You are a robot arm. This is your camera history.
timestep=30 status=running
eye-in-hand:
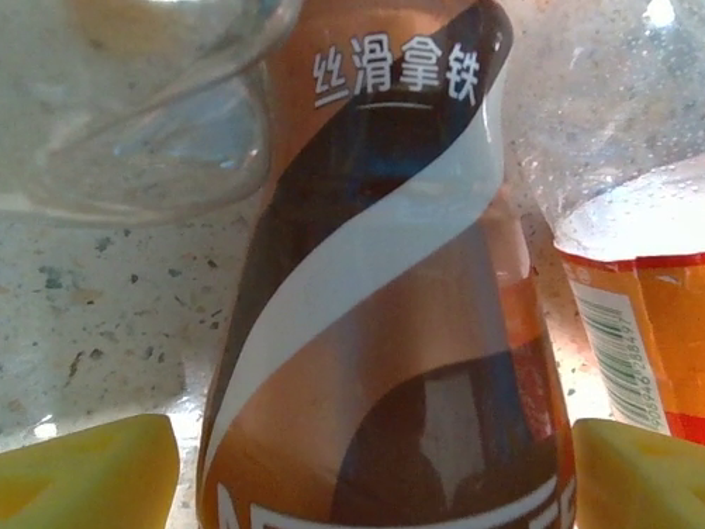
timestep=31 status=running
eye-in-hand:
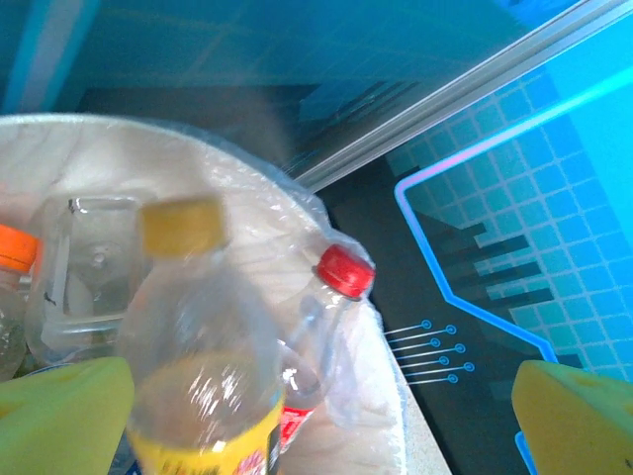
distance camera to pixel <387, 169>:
637 millimetres
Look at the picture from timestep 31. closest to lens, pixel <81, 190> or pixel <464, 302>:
pixel <81, 190>
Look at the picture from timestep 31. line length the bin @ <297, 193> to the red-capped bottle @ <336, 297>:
62 millimetres
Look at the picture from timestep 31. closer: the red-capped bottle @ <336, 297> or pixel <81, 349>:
pixel <81, 349>
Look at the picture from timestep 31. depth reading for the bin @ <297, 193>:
218 millimetres
